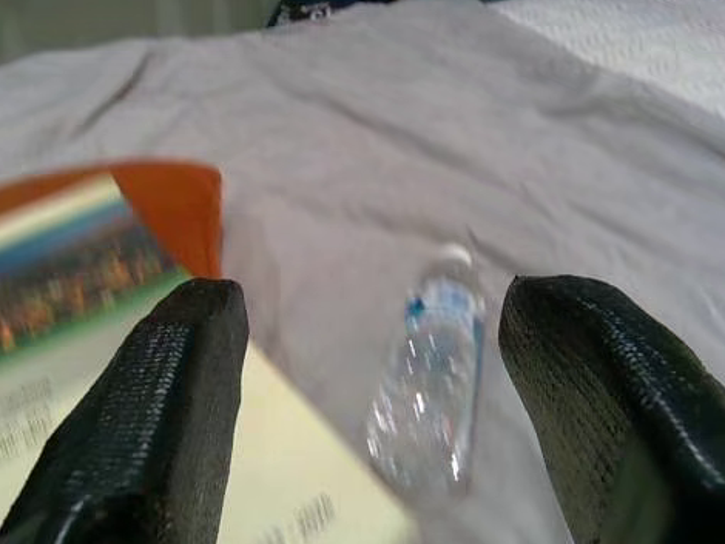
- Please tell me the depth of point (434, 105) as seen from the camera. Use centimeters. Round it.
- Looks like 78 cm.
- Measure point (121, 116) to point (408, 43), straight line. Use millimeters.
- They're about 439 mm apart.
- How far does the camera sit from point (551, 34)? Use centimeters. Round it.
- About 101 cm from the camera.
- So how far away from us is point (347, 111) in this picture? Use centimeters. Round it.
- Roughly 77 cm.
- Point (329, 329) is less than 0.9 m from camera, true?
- Yes
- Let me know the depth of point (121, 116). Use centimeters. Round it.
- Close to 78 cm.
